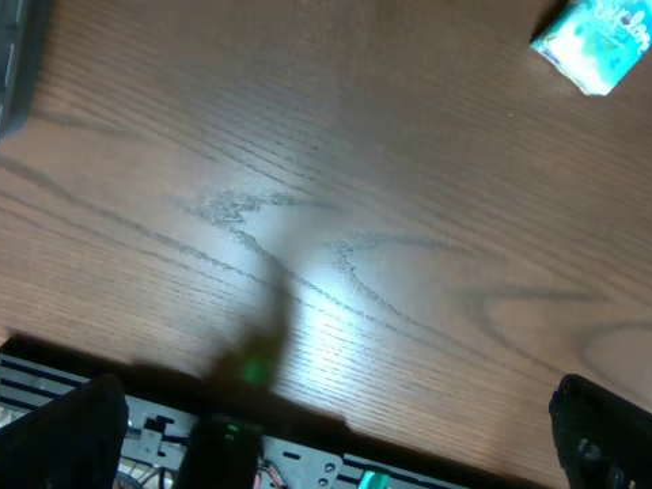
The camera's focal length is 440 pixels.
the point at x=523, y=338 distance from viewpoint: 35 cm
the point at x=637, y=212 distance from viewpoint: 31 cm
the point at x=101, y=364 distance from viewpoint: 39 cm
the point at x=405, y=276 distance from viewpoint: 34 cm
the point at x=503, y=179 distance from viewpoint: 31 cm
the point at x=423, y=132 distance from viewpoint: 30 cm
